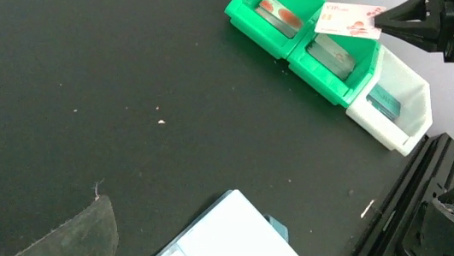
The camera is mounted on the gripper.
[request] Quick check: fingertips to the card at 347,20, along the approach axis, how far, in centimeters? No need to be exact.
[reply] 38 cm
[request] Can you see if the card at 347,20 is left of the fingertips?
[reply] nope
